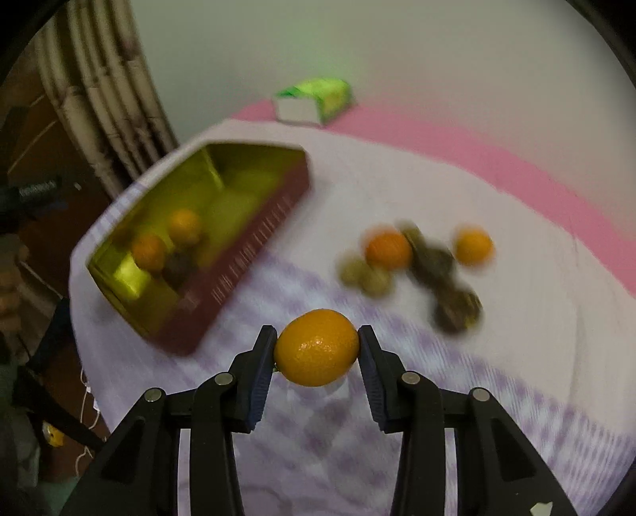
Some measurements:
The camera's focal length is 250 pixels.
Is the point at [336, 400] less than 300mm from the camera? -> yep
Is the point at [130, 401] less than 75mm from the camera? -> nope
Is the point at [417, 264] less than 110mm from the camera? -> nope
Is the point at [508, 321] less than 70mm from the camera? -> nope
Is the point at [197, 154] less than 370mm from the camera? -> yep
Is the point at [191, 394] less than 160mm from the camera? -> yep
